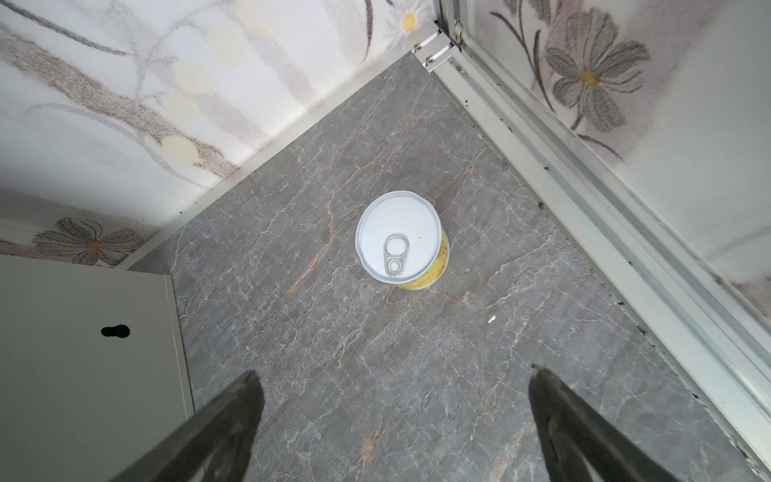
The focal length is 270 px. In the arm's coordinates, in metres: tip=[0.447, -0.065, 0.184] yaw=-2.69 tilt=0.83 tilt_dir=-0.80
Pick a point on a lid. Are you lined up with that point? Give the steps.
Lid: pixel (400, 226)
Spot straight below the gripper: (453, 349)
Offset right in the picture ~ -0.031 m
Offset up in the picture ~ 0.095 m
Picture right, in the arm's axes = (cos(yaw), sin(yaw)) = (cos(-2.69), sin(-2.69)) = (-0.900, -0.436)
Picture up, in the arm's axes = (-sin(yaw), cos(yaw)) = (0.436, -0.900)
Move = offset right * picture right + offset up * picture up = -0.031 * (-0.900, -0.436) + 0.095 * (0.436, -0.900) = (0.069, -0.072) m
New position = tip + move = (0.447, -0.065) + (0.069, -0.072) = (0.516, -0.137) m
Length of the move = sqrt(0.069**2 + (-0.072)**2) = 0.100 m
Lined up (within 0.02 m)? 0.100 >= 0.02, so no
